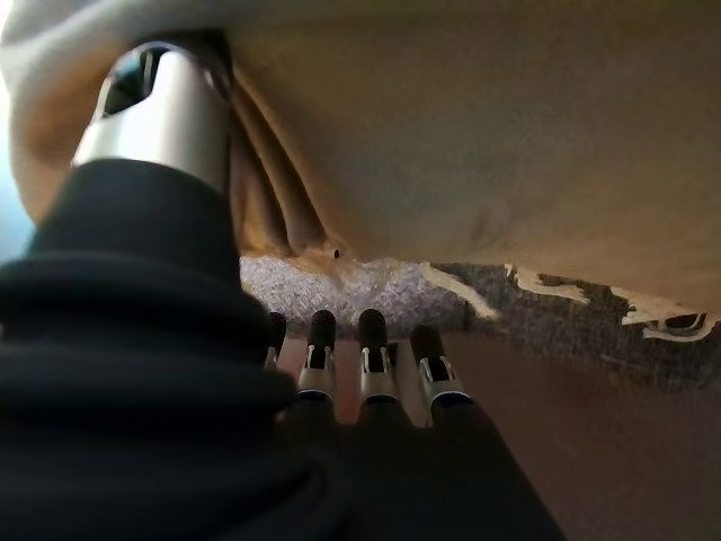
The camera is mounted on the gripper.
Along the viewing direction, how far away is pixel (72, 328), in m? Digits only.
0.049
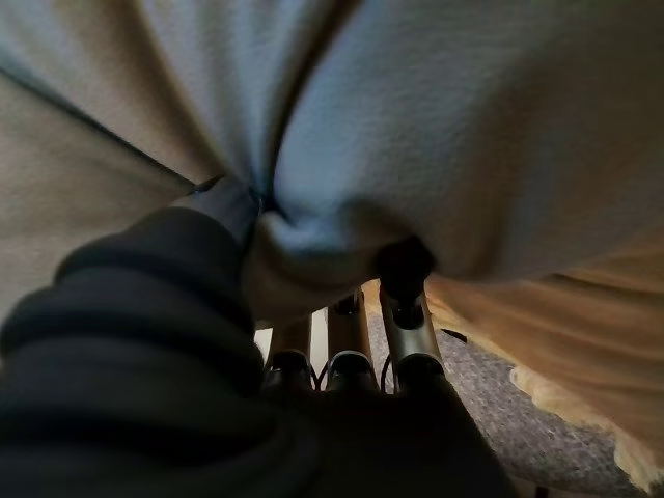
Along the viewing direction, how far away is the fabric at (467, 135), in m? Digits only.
0.055
